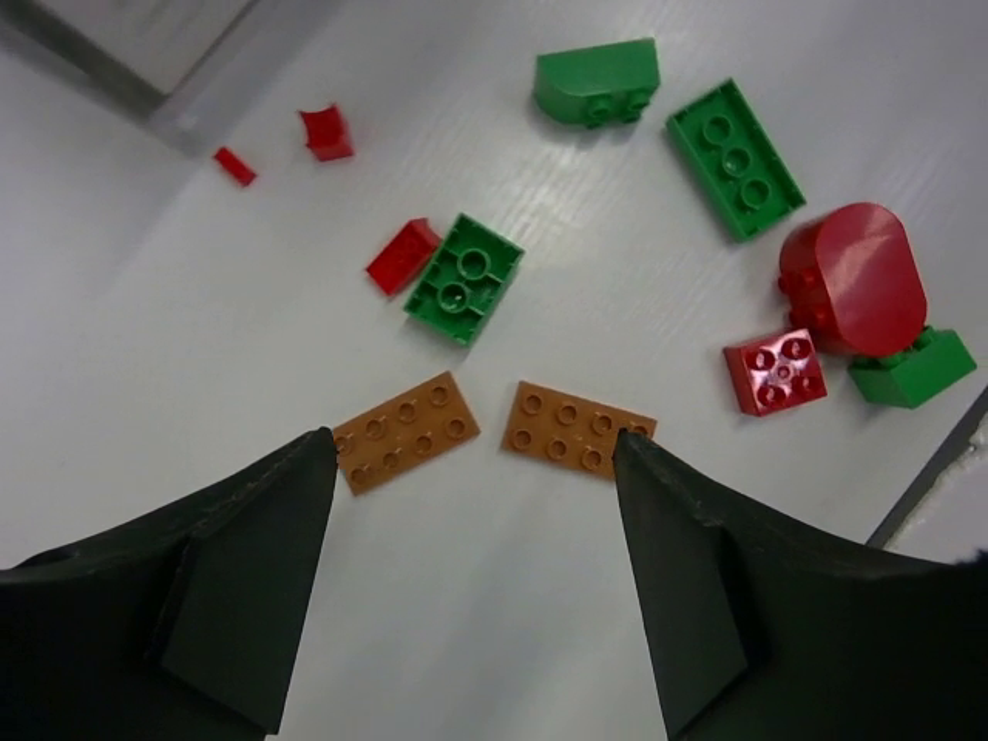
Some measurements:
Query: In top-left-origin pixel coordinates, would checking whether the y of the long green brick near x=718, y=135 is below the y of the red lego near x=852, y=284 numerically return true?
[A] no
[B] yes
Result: [B]
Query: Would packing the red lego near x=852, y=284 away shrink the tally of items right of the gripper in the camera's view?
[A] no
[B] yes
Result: [B]
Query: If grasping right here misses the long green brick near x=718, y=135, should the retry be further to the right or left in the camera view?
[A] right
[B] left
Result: [A]
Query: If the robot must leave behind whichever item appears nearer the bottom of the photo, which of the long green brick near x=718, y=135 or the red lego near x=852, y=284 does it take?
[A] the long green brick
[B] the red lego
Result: [A]
